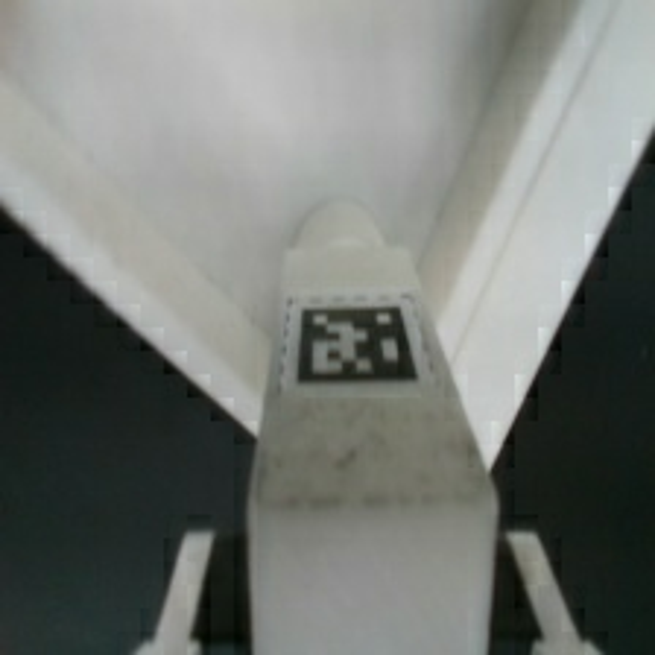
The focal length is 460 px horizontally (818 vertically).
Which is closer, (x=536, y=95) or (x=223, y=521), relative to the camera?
(x=536, y=95)

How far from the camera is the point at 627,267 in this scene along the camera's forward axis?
0.148 metres

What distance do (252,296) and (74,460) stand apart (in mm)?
68

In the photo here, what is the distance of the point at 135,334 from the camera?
0.469 feet

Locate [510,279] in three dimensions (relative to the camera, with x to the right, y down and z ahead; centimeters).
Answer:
(4.5, -0.6, 11.7)

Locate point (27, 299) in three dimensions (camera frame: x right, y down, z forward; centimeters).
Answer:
(-9.1, -0.4, 13.9)

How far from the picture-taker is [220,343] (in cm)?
12.0

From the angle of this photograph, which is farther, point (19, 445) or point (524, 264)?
point (19, 445)

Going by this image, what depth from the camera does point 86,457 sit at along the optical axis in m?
0.151

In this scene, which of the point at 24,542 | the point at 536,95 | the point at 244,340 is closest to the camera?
the point at 536,95

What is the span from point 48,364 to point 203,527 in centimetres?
5.6

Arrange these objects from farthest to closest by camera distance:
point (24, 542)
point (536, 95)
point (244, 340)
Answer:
1. point (24, 542)
2. point (244, 340)
3. point (536, 95)

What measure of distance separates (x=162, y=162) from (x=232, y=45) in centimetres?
2.7

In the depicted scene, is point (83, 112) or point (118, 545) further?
point (118, 545)

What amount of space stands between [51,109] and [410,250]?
103mm

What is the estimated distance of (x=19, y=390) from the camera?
0.145 meters

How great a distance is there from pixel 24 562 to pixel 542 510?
181 millimetres

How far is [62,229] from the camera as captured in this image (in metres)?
0.107

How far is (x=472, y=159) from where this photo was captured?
128mm

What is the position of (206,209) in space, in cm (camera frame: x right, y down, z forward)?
(-3.7, -1.8, 13.4)

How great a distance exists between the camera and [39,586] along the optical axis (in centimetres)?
16.1

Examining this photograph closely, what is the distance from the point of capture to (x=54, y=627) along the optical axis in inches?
6.48

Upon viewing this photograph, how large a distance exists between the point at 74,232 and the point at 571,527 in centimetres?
16.7
